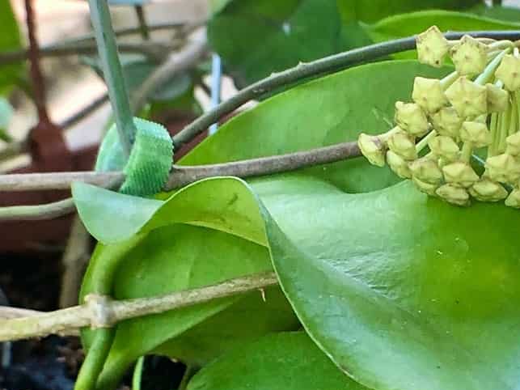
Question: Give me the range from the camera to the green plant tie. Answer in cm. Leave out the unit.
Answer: 36.5

